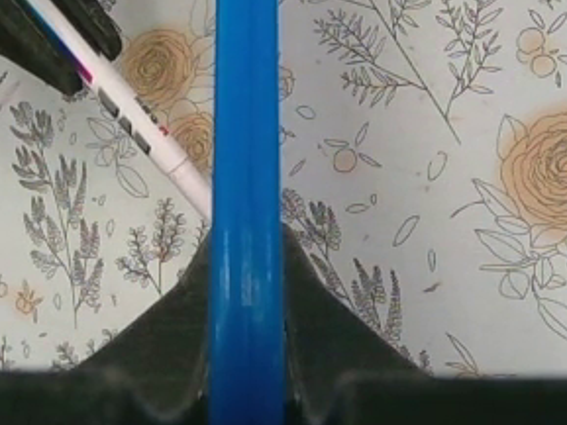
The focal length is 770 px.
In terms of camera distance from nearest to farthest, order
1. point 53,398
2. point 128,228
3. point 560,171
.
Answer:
1. point 53,398
2. point 560,171
3. point 128,228

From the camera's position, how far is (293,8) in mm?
304

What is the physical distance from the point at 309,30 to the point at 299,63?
0.014 m

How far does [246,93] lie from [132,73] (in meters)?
0.243

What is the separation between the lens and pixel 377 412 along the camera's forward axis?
4.0 cm

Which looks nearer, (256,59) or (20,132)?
(256,59)

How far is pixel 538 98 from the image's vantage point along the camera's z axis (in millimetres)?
258

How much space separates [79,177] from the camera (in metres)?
0.325

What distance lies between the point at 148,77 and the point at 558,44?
16.4 cm

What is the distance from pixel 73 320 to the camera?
1.016 ft

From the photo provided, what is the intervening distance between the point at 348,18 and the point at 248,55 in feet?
0.669

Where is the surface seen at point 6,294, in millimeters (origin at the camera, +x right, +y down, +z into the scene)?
(-117, 34, 326)

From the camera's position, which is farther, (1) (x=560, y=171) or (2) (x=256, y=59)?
(1) (x=560, y=171)

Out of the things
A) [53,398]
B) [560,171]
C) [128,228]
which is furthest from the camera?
[128,228]

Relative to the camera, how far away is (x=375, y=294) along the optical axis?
0.265 m

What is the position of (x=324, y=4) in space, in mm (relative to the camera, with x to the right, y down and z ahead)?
(16, -82, 299)

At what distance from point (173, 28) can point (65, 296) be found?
121mm

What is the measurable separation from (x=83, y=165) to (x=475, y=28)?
16.9 centimetres

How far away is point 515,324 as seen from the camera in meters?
0.246

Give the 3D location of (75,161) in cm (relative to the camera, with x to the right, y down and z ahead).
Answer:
(-8.9, -2.2, 32.8)

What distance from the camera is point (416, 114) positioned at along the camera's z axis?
0.274m

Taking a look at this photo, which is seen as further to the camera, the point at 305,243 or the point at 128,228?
the point at 128,228

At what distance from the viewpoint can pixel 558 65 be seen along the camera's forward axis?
0.847ft
